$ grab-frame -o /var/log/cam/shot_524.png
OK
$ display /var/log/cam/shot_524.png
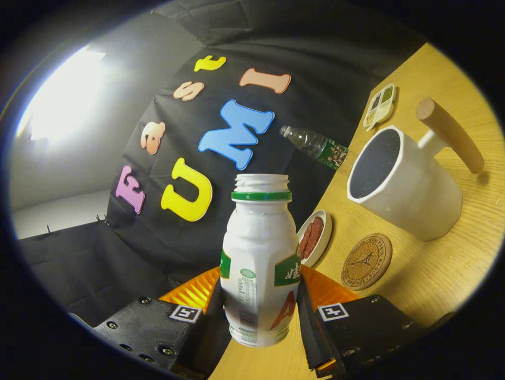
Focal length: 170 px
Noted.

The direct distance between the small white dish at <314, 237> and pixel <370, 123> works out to 16 inches.
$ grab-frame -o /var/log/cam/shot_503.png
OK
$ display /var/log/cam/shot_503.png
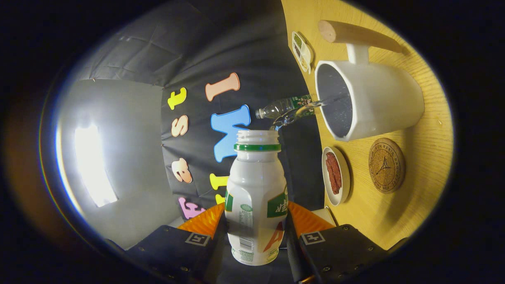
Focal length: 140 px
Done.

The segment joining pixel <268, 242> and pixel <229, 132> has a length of 31 inches.
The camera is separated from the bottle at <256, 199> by 4 inches.
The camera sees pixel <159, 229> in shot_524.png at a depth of 35 inches.
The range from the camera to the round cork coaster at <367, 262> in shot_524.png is 7 inches.
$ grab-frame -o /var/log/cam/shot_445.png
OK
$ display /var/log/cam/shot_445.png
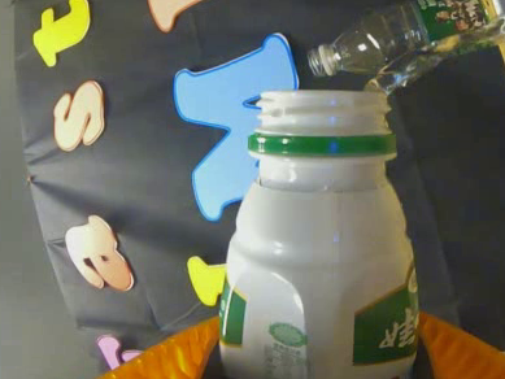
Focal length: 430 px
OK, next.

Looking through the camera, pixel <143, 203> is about 39 inches away.
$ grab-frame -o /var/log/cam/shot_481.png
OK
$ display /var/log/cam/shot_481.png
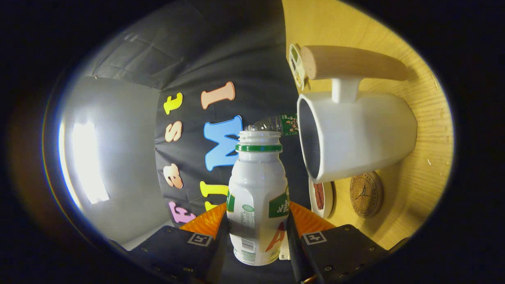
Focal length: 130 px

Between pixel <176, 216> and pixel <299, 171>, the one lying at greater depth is pixel <176, 216>.
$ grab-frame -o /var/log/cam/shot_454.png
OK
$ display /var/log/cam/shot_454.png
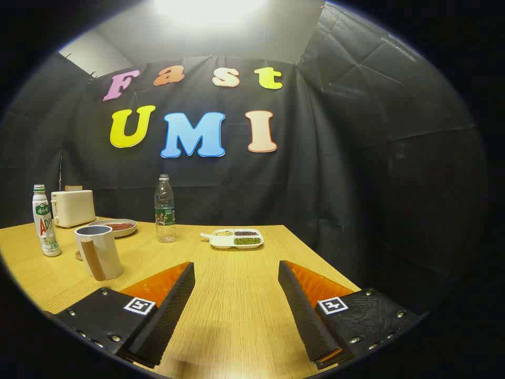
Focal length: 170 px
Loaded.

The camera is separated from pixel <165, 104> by 32 inches.
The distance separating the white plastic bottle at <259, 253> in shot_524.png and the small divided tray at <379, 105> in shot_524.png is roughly 21 inches.
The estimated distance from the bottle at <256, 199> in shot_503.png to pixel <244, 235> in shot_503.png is 2 inches.
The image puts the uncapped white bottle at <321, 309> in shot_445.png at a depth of 4 inches.
